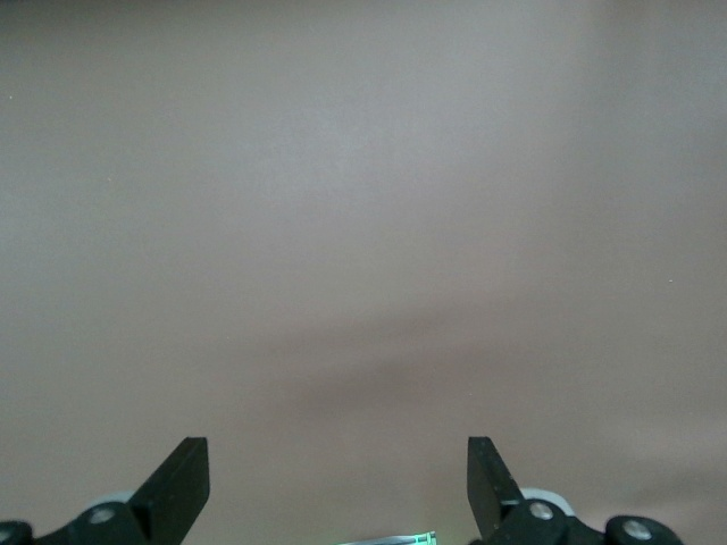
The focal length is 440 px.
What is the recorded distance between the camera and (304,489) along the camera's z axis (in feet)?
2.309

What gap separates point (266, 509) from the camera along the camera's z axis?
0.708m

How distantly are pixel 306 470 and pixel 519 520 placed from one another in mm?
661

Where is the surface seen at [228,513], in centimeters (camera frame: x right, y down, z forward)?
(-22.4, 38.4, 70.9)

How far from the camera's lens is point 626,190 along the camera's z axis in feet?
2.080

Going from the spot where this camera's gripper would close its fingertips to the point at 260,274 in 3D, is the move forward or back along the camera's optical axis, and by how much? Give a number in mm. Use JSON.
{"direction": "forward", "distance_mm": 483}

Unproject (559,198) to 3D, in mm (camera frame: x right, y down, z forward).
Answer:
(279, -115, 635)

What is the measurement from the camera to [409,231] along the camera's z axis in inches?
25.20

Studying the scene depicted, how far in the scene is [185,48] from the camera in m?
0.595

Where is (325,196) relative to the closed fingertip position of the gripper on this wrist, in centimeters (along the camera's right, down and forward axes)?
(-4.9, -17.7, 46.6)

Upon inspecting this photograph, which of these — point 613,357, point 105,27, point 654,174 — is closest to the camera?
point 105,27

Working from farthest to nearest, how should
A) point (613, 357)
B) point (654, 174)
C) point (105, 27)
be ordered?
point (613, 357) → point (654, 174) → point (105, 27)

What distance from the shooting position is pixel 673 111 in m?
0.617

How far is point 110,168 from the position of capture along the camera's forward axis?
62.0 cm

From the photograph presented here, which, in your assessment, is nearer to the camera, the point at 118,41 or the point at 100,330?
the point at 118,41

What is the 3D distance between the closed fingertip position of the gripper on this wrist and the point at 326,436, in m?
0.560

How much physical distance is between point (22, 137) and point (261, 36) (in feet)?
1.200

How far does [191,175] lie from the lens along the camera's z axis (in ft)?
2.043

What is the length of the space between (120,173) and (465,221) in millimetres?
497

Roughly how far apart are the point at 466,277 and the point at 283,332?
0.285m

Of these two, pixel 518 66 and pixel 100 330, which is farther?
pixel 100 330

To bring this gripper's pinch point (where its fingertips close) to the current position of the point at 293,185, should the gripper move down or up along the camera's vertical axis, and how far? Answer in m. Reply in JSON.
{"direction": "up", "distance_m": 0.193}

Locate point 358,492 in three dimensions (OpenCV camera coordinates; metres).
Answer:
(-0.014, 0.346, 0.706)

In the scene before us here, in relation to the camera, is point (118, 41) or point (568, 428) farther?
point (568, 428)

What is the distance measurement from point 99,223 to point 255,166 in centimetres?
24.2

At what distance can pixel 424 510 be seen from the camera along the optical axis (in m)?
0.713

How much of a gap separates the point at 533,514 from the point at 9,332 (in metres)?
0.801
